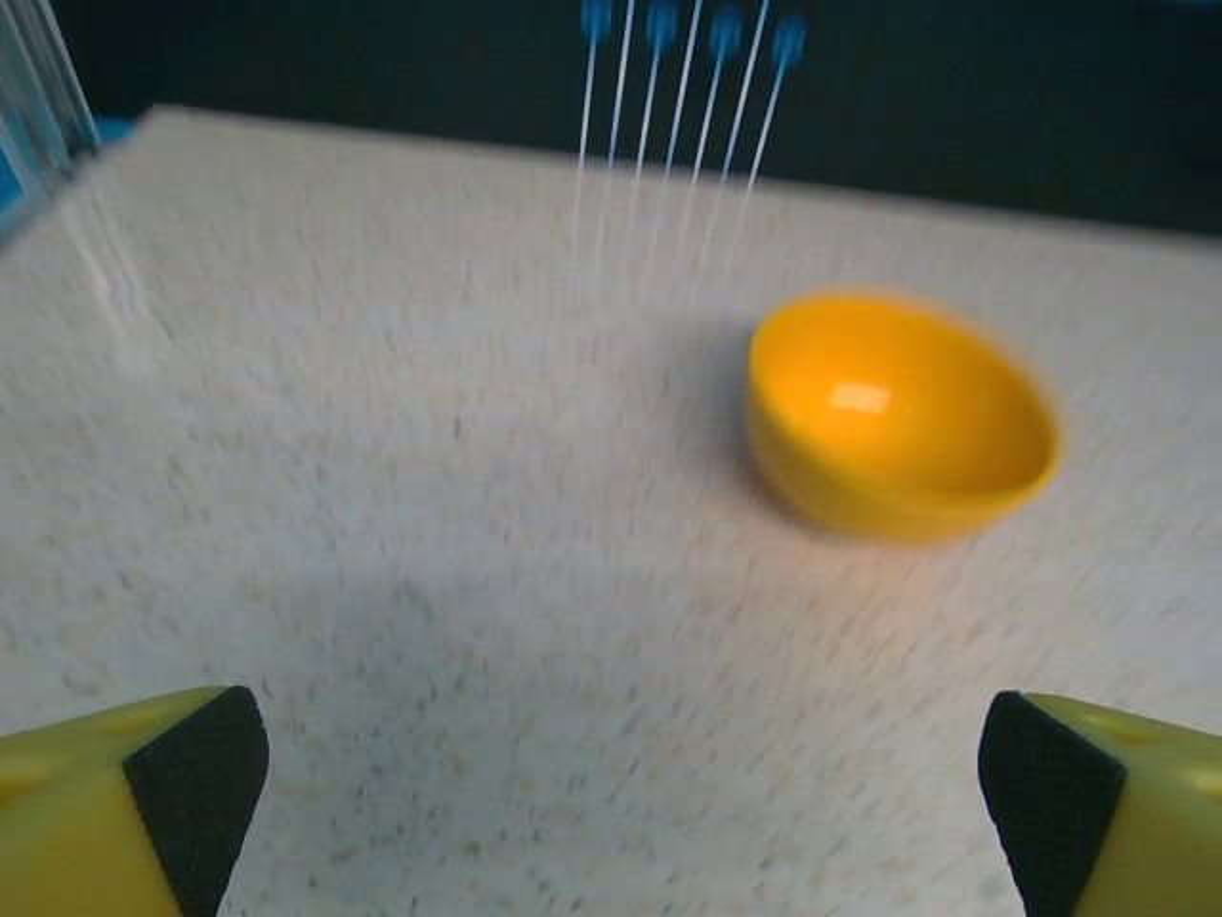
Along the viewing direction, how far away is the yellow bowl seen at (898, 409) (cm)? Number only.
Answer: 30.9
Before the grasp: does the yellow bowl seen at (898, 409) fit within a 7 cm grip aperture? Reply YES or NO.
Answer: NO
